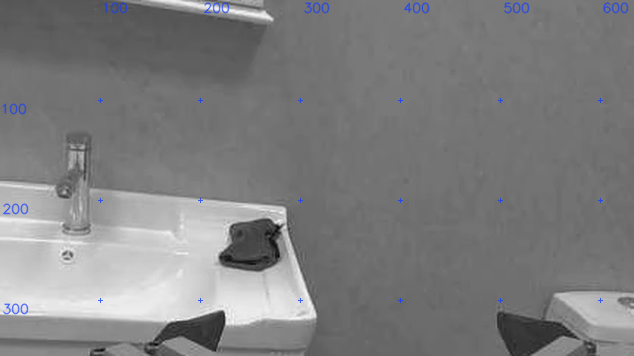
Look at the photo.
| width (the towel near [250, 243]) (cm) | 9.1 |
